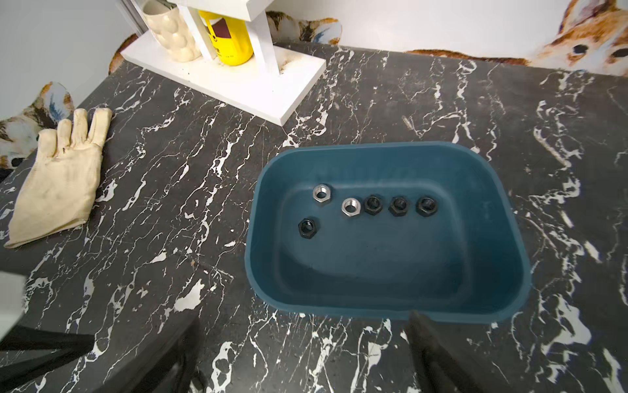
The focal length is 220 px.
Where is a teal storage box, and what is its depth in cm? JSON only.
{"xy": [391, 299], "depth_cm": 23.6}
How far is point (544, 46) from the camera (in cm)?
34.5
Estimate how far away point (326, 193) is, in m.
0.293
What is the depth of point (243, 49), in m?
0.408
